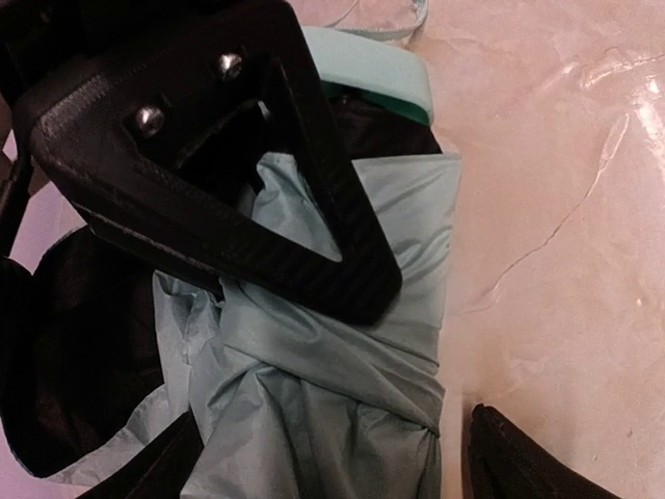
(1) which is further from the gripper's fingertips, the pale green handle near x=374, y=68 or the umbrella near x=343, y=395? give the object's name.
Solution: the pale green handle
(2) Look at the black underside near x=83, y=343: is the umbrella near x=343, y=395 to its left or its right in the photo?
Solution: right
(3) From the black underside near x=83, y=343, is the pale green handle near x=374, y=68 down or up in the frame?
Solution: up
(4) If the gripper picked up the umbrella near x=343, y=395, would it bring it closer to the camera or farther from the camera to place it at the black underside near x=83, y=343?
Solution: farther
